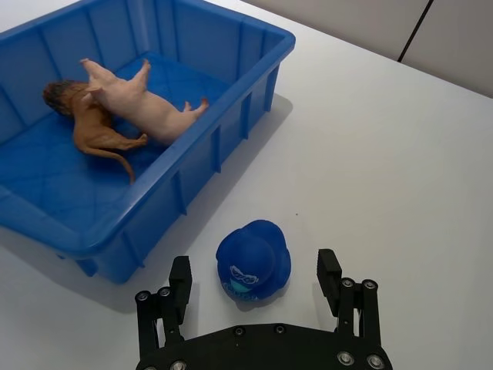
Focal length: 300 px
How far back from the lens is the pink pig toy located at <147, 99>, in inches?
I'd say 8.8 in.
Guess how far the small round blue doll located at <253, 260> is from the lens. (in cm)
About 16.9 cm from the camera.
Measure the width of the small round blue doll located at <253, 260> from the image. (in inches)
About 1.8 in across.
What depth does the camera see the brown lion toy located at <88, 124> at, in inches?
Looks like 8.7 in.
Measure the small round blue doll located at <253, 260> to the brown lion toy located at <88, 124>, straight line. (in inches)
They're about 6.2 in apart.
